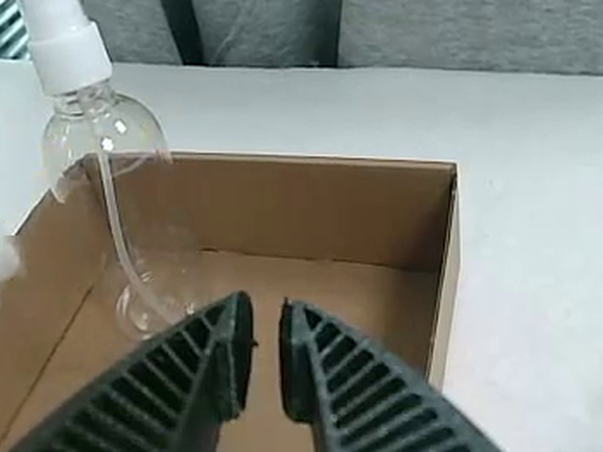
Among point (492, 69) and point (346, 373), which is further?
point (492, 69)

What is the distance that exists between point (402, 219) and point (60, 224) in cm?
16.0

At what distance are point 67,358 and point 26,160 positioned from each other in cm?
18.9

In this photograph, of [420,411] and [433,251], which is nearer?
[420,411]

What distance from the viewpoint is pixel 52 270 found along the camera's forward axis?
358mm

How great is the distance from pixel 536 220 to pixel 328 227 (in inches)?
4.35

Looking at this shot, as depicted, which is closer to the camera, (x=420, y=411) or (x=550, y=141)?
(x=420, y=411)

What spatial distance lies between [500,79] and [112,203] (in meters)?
0.297

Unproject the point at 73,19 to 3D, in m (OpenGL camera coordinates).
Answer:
(-0.074, 0.067, -0.250)

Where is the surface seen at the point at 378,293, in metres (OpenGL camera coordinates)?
(0.036, -0.031, -0.364)

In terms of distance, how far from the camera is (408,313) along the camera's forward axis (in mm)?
352

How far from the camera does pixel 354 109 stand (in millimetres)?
484

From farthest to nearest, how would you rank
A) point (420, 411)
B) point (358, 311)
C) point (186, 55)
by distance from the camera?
1. point (186, 55)
2. point (358, 311)
3. point (420, 411)

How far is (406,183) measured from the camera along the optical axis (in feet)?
1.089

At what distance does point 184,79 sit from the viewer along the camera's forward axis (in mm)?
547

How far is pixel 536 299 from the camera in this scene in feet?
1.164

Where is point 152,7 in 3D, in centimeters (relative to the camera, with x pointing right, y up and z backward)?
(-10.7, 15.6, -54.9)

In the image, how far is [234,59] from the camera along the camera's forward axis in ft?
1.840

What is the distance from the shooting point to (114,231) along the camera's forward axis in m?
0.291

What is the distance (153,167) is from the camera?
280 millimetres

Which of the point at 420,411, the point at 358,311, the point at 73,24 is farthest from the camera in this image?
the point at 358,311

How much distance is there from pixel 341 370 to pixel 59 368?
0.270 meters

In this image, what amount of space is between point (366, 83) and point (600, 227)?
0.606 feet
